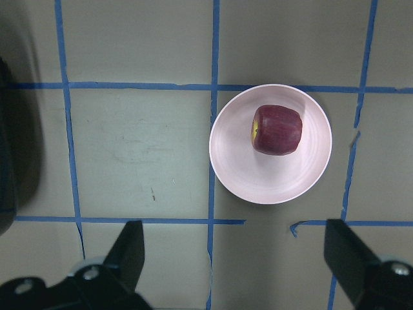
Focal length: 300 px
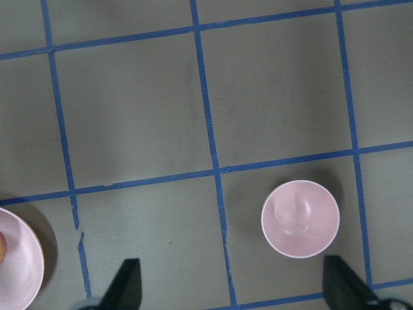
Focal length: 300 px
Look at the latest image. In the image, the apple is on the left.
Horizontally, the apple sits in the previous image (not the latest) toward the right.
